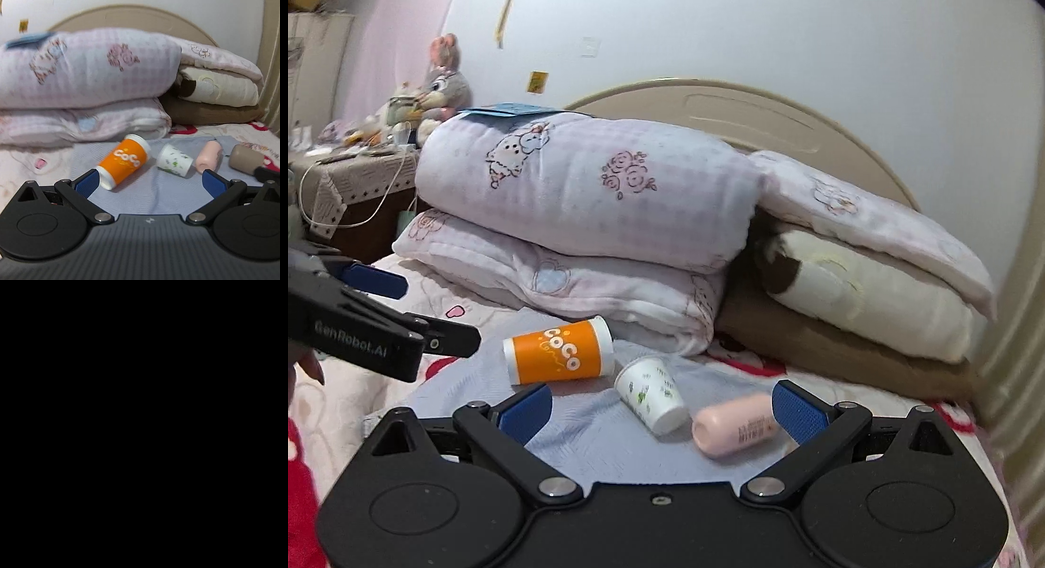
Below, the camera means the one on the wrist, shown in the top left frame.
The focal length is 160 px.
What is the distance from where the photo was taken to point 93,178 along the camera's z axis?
0.418ft

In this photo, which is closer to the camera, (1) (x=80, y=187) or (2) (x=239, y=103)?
(1) (x=80, y=187)

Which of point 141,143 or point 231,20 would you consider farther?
point 231,20

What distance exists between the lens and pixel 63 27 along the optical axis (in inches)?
26.21

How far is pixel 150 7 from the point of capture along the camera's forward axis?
27.48 inches

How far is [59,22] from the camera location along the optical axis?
0.643 meters

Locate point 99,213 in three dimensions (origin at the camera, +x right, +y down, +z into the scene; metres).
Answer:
(-0.019, 0.033, 0.065)

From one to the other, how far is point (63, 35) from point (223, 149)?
66.0 cm

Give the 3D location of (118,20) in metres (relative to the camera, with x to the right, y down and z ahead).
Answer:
(-0.133, -0.671, 0.721)

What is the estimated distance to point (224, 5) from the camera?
0.759 m

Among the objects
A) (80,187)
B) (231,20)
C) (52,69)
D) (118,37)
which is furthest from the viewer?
(231,20)

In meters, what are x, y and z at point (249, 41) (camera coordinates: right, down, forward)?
(0.936, -0.842, 0.947)

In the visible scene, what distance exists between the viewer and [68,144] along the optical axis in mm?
469

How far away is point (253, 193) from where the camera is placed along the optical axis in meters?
0.077

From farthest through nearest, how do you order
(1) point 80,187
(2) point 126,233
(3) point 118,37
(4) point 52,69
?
(3) point 118,37
(4) point 52,69
(1) point 80,187
(2) point 126,233

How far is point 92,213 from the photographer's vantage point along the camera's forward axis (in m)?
0.066

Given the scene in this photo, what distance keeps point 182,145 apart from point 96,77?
0.339 meters

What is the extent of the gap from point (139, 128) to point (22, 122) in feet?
1.180

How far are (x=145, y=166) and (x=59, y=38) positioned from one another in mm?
447

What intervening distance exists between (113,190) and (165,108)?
395 millimetres

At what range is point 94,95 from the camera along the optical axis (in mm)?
413

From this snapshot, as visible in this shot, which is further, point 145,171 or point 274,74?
point 274,74

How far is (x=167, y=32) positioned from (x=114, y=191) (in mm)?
912
